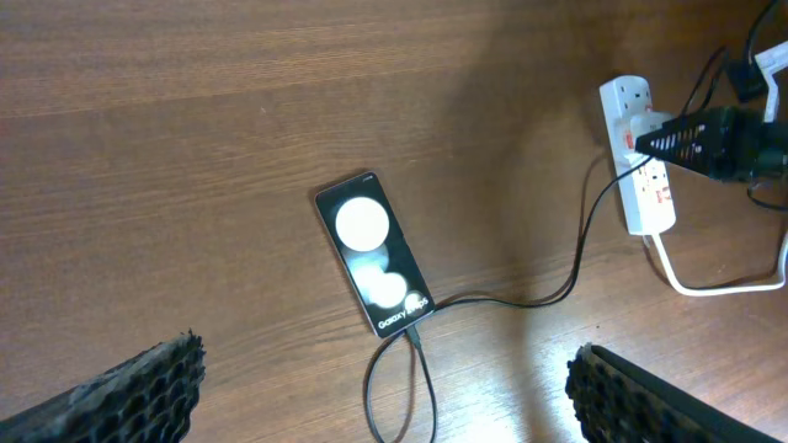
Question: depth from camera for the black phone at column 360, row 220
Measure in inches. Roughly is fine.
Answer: Approx. 16 inches.

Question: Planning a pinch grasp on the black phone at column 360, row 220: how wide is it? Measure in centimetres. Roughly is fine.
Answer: Approx. 7 centimetres.

